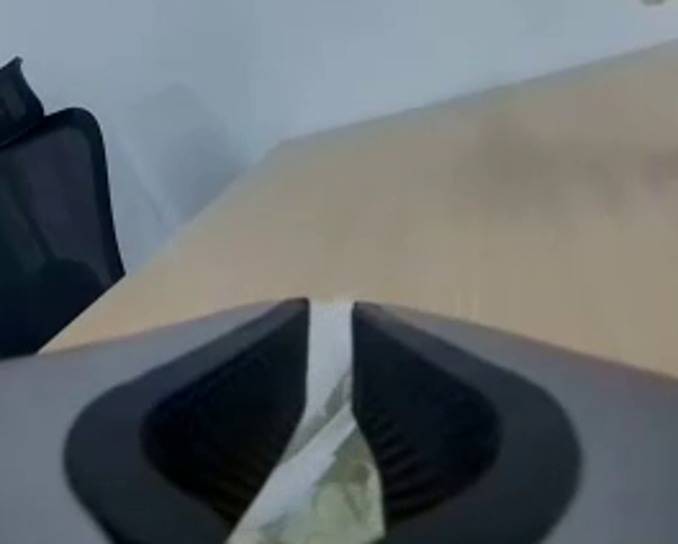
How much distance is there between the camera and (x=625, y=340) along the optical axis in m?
0.205

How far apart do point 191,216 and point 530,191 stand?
1048 millimetres

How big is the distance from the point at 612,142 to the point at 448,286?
0.260 meters

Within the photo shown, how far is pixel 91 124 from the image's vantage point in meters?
0.647

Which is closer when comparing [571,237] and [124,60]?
[571,237]

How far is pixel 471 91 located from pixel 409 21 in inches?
7.44

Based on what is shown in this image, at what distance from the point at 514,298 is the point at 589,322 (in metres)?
0.054

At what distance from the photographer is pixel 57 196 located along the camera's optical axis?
680mm

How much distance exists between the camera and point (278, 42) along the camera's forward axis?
735 millimetres

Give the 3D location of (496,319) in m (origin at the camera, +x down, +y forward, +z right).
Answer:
(0.036, 0.262, 0.104)

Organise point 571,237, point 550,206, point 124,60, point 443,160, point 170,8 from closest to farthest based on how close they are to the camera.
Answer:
point 571,237 < point 550,206 < point 443,160 < point 170,8 < point 124,60

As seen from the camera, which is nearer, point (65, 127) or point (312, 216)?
point (312, 216)

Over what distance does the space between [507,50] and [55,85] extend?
4.620 ft

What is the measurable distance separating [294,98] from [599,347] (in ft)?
2.585

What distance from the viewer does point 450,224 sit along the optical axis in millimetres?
367

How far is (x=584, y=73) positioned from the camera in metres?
0.542

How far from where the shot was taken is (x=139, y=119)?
1.005 m

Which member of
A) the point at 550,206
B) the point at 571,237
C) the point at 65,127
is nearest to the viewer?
the point at 571,237

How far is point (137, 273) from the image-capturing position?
51.4 cm

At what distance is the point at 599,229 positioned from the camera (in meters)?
0.278

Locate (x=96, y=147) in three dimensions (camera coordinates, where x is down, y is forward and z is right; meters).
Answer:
(-0.210, 0.663, -0.479)

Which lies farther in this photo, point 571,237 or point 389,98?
point 389,98

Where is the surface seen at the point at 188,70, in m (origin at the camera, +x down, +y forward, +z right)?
(-0.486, 0.851, -0.393)
